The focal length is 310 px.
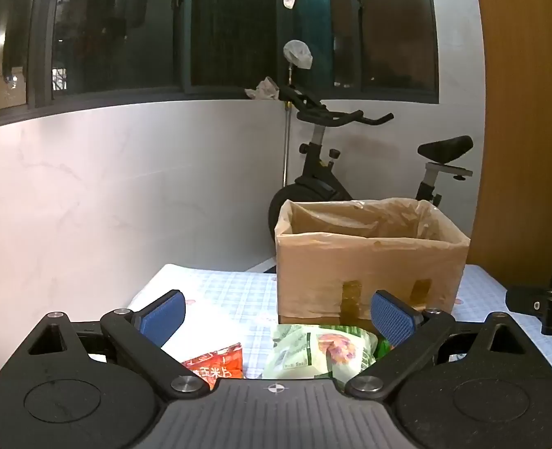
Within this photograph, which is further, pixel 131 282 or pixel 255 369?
pixel 131 282

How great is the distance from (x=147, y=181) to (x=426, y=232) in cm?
108.6

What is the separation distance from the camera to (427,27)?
1.156m

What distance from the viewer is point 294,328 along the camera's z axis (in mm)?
407

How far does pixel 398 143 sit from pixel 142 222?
1253 millimetres

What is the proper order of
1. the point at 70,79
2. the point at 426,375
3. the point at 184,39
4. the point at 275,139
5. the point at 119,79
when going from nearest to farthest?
the point at 426,375 < the point at 70,79 < the point at 119,79 < the point at 184,39 < the point at 275,139

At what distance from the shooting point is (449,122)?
3.919 ft

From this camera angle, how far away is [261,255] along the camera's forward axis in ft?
6.031

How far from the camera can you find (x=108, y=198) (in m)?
1.078

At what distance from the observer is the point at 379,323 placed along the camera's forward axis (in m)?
0.126

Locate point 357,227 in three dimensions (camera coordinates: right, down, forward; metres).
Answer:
(0.160, 0.006, 0.585)

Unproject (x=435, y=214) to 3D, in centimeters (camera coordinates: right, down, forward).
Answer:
(29.1, -1.6, 50.5)

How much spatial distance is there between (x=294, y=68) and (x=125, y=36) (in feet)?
3.502

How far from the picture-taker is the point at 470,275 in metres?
0.695

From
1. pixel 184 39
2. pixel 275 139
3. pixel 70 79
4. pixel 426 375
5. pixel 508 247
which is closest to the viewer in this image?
pixel 426 375

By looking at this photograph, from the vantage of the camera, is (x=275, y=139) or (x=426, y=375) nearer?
(x=426, y=375)

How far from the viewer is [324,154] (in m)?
1.691

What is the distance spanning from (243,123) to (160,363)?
160.4 centimetres

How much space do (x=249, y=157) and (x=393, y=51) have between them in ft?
3.251

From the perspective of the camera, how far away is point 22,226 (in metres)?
0.815

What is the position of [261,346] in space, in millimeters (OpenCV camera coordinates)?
(-26, 217, 514)

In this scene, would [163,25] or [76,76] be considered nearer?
[76,76]

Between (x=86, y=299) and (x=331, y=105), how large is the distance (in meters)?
1.571
